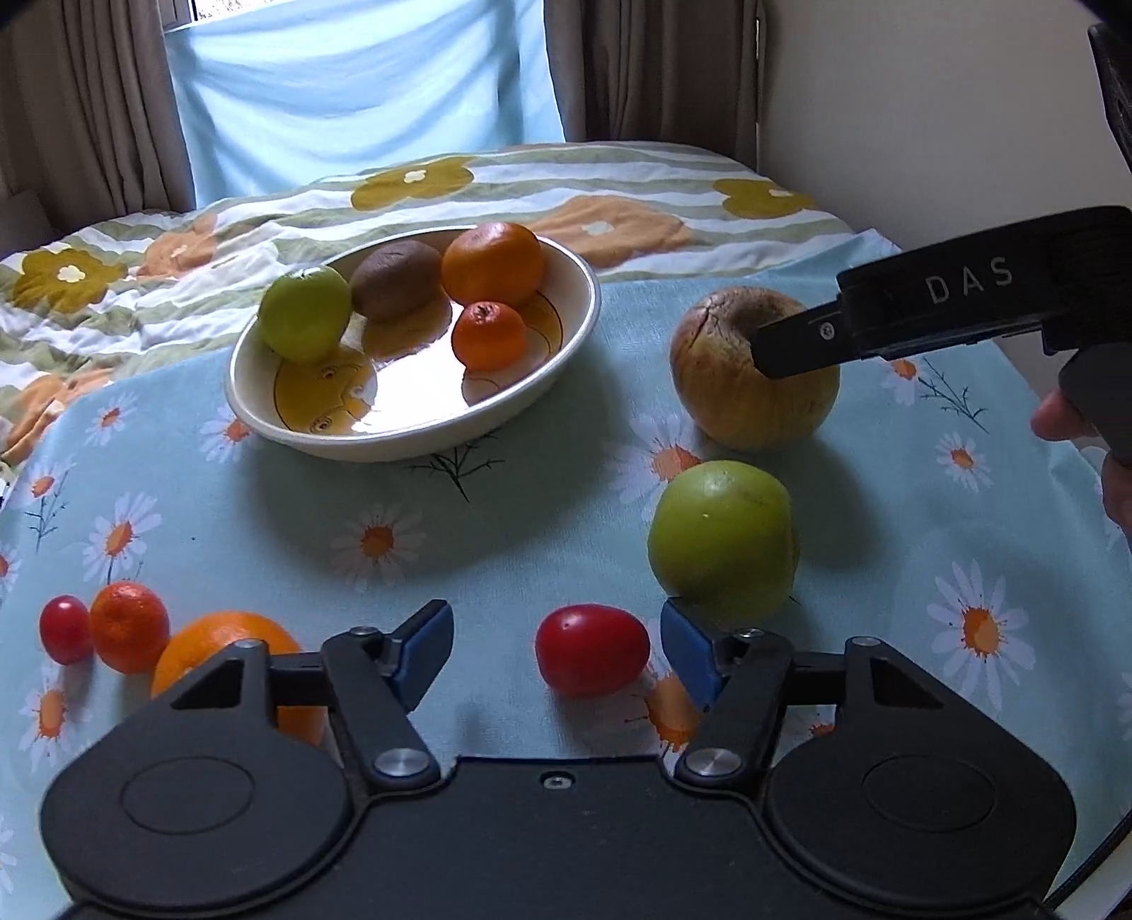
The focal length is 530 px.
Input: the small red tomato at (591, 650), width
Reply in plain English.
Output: Just about 3.2 centimeters.
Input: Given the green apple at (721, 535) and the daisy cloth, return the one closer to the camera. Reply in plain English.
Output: The closer one is the green apple.
